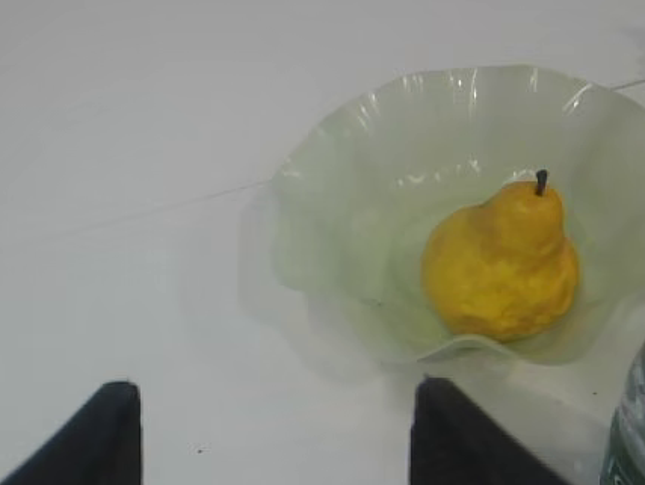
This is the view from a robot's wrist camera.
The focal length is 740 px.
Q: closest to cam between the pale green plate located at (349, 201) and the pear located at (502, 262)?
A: pear
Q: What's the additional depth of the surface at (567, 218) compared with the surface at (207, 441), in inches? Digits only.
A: 2.5
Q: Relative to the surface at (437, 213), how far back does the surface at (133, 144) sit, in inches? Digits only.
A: 3.8
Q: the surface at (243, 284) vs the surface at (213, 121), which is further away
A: surface at (213, 121)
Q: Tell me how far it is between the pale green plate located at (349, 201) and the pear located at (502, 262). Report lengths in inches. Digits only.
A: 5.0
